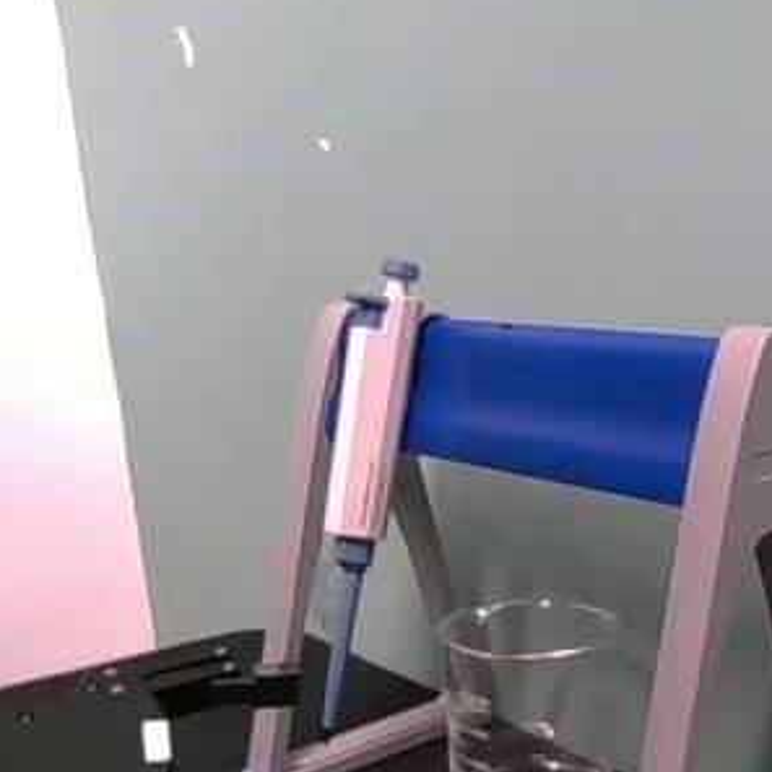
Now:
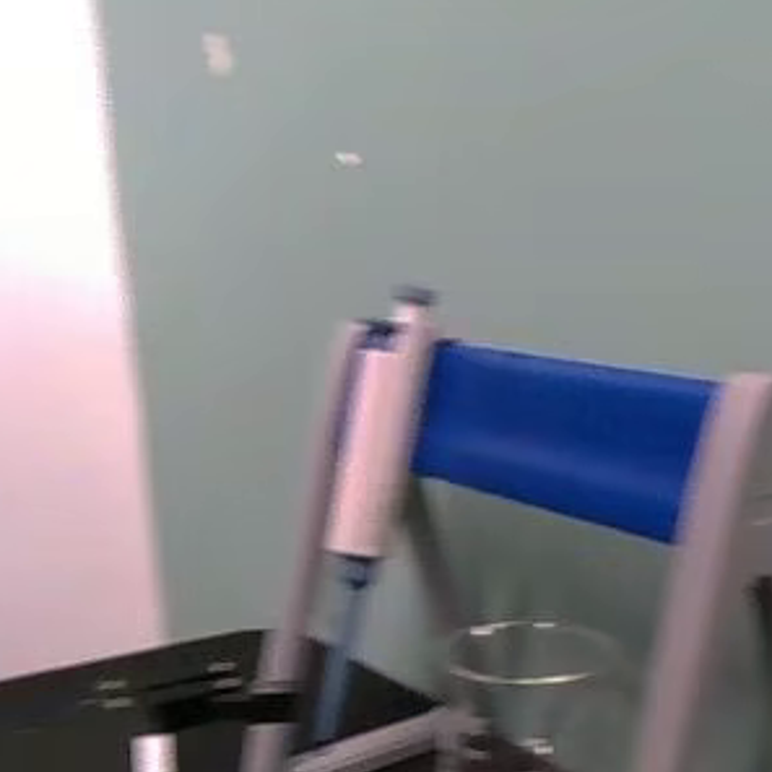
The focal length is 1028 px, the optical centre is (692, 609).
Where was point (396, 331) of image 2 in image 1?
[384, 307]
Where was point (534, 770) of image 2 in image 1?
[539, 752]
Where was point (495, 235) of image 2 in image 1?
[477, 211]
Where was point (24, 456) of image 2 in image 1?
[7, 465]
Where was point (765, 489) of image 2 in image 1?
[768, 444]
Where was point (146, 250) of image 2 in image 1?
[122, 251]
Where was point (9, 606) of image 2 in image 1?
out of view
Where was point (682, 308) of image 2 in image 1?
[671, 272]
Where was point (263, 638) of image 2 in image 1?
[259, 636]
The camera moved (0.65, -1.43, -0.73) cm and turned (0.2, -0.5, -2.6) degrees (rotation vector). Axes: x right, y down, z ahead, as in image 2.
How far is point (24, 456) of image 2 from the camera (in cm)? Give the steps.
In image 1: (7, 465)
Lens distortion: too large to triangulate
Depth ≈ 94.2 cm
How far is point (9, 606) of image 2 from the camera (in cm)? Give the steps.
In image 1: out of view, so can't triangulate
Depth ≈ 97.0 cm
